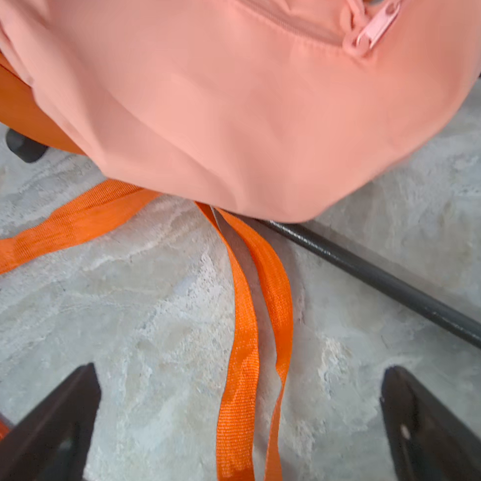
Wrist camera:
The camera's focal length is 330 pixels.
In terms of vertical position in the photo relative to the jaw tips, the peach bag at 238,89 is further up.
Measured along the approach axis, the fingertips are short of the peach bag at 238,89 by 126 mm.
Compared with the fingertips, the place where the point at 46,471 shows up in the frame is lower.
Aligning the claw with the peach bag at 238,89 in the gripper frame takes 6 mm to the left and 55 mm up.
